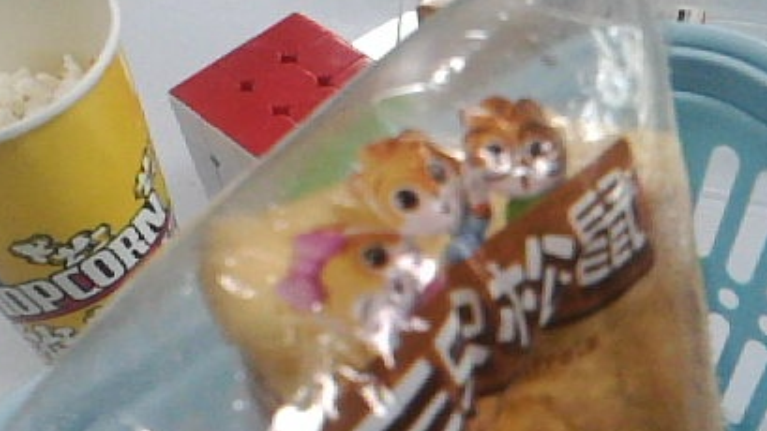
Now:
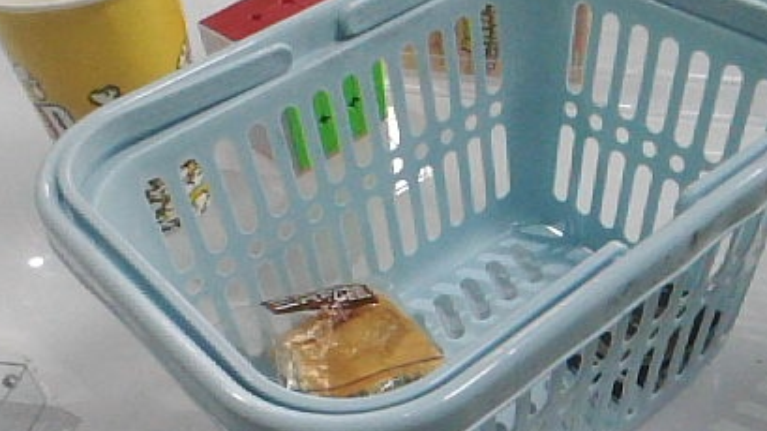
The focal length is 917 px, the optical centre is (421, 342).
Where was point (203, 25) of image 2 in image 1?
[175, 97]
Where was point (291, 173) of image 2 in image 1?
hidden
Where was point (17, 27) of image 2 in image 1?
out of view
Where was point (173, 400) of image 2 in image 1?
out of view
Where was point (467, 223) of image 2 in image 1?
hidden
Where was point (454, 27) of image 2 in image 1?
hidden
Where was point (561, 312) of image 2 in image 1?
out of view
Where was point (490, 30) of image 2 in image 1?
hidden
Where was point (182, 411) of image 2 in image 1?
out of view
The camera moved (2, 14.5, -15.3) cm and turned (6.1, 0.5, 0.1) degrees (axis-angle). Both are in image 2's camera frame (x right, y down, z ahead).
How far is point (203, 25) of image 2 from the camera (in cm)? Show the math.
Same point in image 1: (175, 97)
Lens distortion: small
Without the rotation = (175, 97) rotated by (-6.1, -0.5, -0.1) degrees = (172, 199)
Disparity in y = 199 - 25 = 174 px
Pixels from centre = 199 - 342 = -143 px
Depth = (focal length * move down - pixels from centre * move ahead) / disparity = (917 * 14.5 - (-143) * (-15.3)) / 174 = (13296.5 - 2187.9) / 174 = 11108.6 / 174 = 63.8 cm
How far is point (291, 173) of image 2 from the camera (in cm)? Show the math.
Same point in image 1: hidden, so can't triangulate
Depth ~ 46.3 cm
